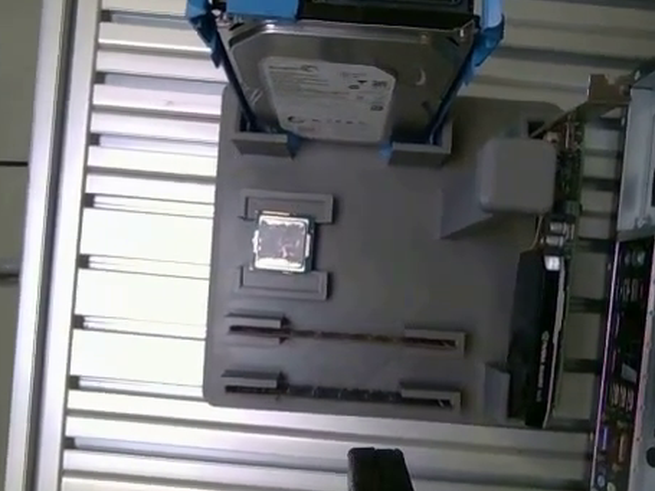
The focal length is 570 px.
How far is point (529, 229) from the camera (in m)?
0.357
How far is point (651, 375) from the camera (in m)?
0.306
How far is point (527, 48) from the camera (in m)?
0.364
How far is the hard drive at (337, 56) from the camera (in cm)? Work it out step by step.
Real size: about 11.0 cm
Edge pixels: (208, 45), (475, 68)
Apparent size = sqrt((475 - 208)^2 + (68 - 45)^2) = 268 px
Depth = focal length * real size / apparent size = 570 * 11.0 / 268 = 23.4 cm
